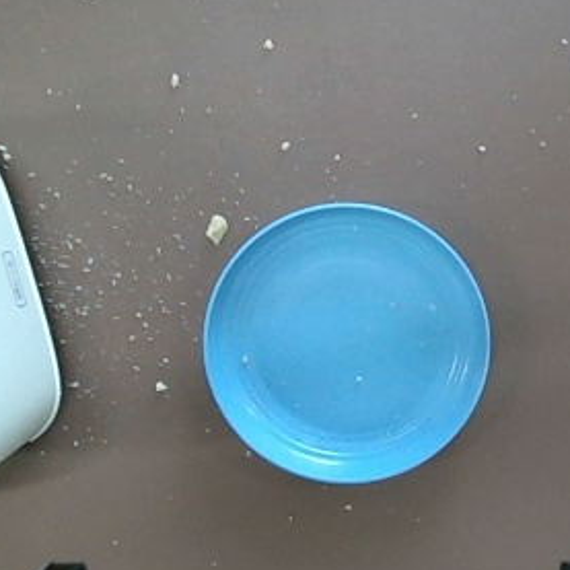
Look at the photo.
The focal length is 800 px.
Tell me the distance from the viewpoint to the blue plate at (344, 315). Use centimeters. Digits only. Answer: 56.5
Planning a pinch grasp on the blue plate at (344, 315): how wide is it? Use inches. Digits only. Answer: 7.8
